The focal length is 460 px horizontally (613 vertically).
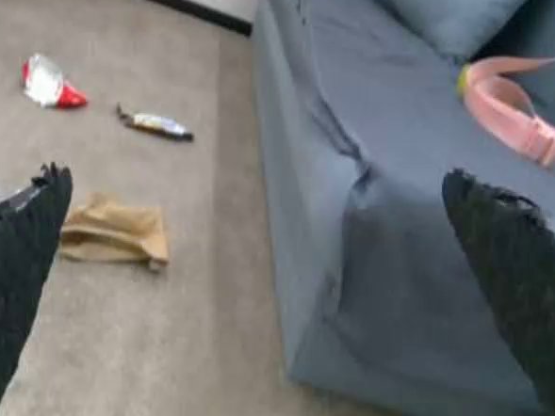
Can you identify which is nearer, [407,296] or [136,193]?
[407,296]

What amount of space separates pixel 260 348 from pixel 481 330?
0.325 meters

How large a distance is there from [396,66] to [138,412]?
2.360 ft

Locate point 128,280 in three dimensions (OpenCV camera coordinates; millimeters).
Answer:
(-251, 91, 753)

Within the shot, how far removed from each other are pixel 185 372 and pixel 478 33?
982 millimetres

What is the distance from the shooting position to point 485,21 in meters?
1.207

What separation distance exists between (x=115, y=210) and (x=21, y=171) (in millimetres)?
243

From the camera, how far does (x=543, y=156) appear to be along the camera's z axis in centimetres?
84.7

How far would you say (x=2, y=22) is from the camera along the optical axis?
48.76 inches

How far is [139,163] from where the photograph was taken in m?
1.004

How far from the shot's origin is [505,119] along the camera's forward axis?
2.894ft

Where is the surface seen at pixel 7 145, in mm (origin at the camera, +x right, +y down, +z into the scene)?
(-547, -95, 868)

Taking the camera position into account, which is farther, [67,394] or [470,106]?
[470,106]

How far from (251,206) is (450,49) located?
609 mm

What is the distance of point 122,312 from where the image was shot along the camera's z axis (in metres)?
0.702

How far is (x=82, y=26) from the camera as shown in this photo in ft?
4.683

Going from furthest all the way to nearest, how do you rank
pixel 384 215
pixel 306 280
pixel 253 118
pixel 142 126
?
pixel 253 118 → pixel 142 126 → pixel 306 280 → pixel 384 215

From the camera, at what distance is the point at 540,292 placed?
9.8 centimetres

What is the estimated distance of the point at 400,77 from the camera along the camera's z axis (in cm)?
93.7

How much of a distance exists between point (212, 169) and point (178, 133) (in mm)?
115

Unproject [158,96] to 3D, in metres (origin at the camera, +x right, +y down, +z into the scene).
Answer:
(-0.338, -0.238, 1.269)

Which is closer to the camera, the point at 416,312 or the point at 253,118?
the point at 416,312

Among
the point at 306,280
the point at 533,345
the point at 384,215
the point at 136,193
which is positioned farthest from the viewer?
the point at 136,193
